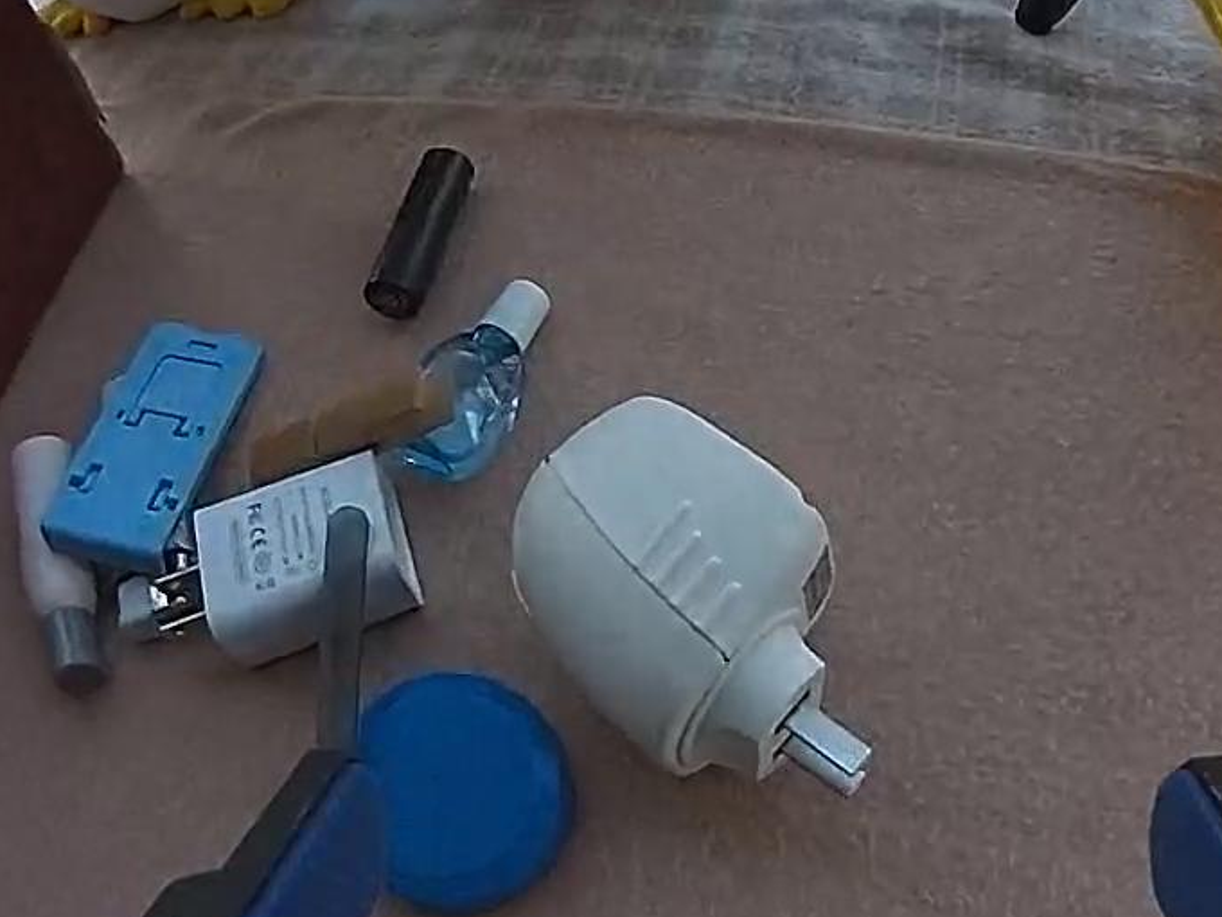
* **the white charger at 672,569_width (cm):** 5.2
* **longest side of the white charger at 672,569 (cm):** 8.1
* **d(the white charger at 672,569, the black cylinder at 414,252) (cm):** 14.6
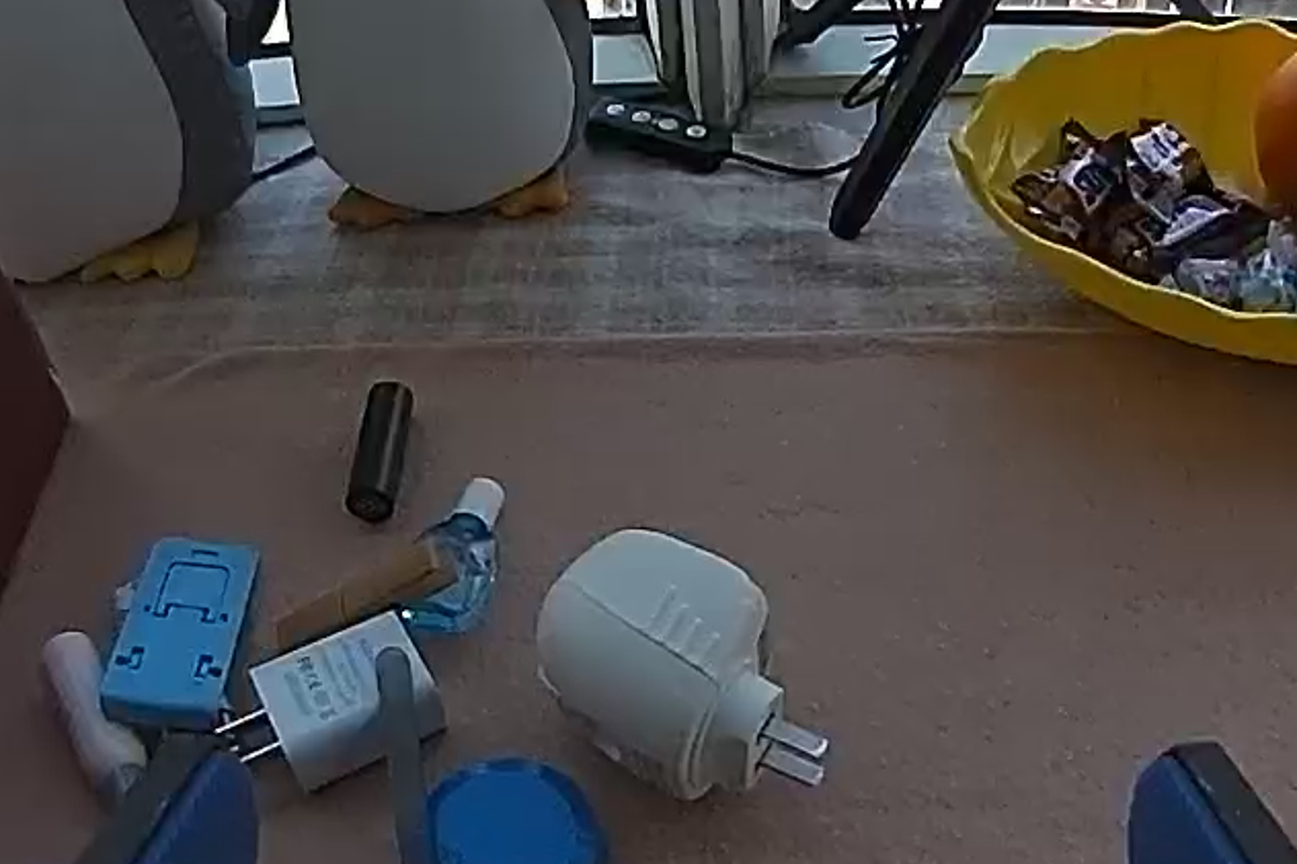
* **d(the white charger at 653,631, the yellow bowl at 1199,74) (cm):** 37.9
